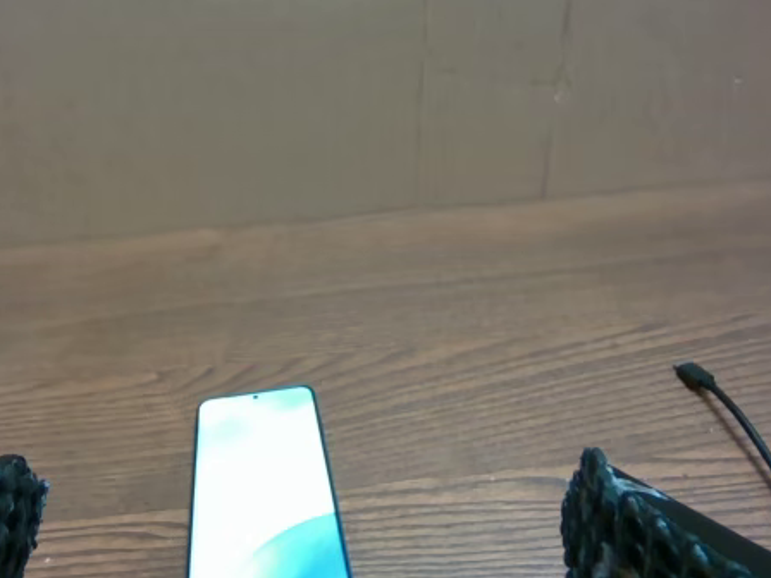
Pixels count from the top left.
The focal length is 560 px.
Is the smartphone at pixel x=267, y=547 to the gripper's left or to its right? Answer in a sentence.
Relative to my fingers, the smartphone at pixel x=267, y=547 is on my left.
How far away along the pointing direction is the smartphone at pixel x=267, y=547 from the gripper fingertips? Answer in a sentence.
The smartphone at pixel x=267, y=547 lies ahead of the gripper tips, along the gripper axis, by 114 millimeters.
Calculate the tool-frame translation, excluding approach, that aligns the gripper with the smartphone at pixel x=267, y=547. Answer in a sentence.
The sideways and vertical offset from the gripper's axis to the smartphone at pixel x=267, y=547 is 19 millimeters to the left and 155 millimeters down.
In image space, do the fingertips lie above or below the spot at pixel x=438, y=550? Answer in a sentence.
The fingertips appear above the spot at pixel x=438, y=550 in the image.
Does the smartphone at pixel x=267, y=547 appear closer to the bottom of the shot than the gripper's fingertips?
Yes.
